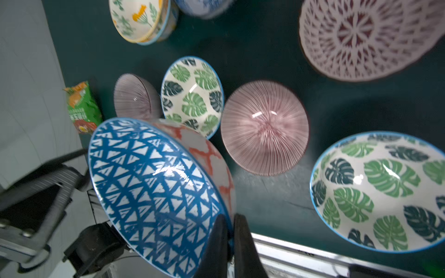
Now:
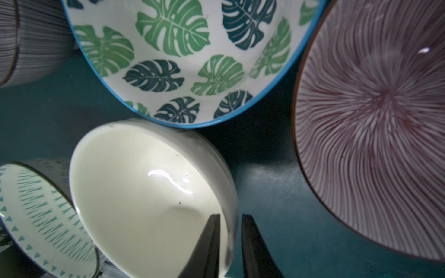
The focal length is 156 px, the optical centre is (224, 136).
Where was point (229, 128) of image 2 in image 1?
[217, 142]
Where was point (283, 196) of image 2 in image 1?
[244, 173]
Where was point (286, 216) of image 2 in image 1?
[248, 184]
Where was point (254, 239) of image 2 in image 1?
on the gripper
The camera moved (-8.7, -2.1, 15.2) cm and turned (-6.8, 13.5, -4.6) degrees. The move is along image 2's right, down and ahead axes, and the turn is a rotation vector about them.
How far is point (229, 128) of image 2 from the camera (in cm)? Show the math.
Same point in image 1: (217, 142)
Lens distortion: small
Corrected for the turn = (217, 142) rotated by (6.8, -13.5, 4.6) degrees = (179, 121)
Disparity in x = 179 − 229 = -50 px
Pixels from centre = 179 − 224 = -45 px
Depth = (focal length × move right − pixels from centre × move ahead) / disparity = (156 × (-8.7) − (-45) × 15.2) / (-50) = (-1357.2 − (-684)) / (-50) = -673.2 / (-50) = 13.5 cm
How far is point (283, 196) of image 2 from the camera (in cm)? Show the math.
Same point in image 1: (244, 173)
Lens distortion: small
Corrected for the turn = (244, 173) rotated by (6.8, -13.5, 4.6) degrees = (205, 154)
Disparity in x = 205 − 283 = -78 px
Pixels from centre = 205 − 224 = -19 px
Depth = (focal length × move right − pixels from centre × move ahead) / disparity = (156 × (-8.7) − (-19) × 15.2) / (-78) = (-1357.2 − (-288.8)) / (-78) = -1068.4 / (-78) = 13.7 cm
